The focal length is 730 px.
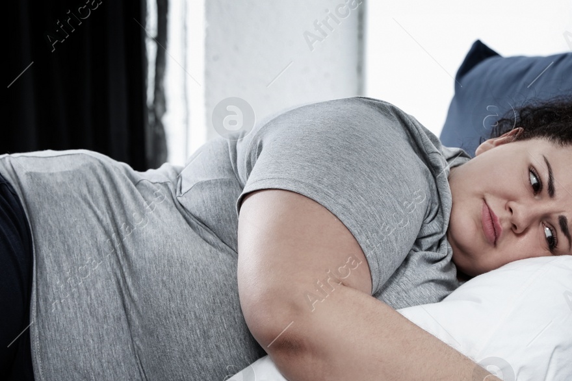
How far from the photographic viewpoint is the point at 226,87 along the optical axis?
2881 millimetres

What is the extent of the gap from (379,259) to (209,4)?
2.18 m

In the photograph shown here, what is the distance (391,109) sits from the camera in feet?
3.35

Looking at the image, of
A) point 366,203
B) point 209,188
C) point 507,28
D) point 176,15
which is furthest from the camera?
point 176,15

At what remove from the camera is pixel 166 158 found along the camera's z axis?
295 cm

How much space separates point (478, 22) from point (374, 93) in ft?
2.34

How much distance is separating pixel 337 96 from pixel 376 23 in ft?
1.14

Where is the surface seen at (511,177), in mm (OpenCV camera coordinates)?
(327, -20, 1028)

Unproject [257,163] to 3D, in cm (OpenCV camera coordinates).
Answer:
(-3, -3, 89)

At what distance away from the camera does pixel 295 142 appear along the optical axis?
2.90ft

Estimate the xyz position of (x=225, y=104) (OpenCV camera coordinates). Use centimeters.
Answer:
(-23, -33, 289)

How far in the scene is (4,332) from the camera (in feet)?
2.86

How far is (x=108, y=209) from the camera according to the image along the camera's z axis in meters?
0.98

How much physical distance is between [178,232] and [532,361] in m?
0.47

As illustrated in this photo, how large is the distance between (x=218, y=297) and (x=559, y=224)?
50 centimetres

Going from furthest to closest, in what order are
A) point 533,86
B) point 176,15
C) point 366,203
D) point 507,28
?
point 176,15
point 507,28
point 533,86
point 366,203

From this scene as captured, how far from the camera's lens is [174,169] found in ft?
3.75

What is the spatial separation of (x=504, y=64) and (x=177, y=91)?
1.54m

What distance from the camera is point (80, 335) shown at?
2.84 feet

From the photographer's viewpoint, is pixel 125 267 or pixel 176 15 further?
pixel 176 15

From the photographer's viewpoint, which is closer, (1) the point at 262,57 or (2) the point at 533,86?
(2) the point at 533,86

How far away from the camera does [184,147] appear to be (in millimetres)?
2938

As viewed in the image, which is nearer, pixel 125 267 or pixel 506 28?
pixel 125 267
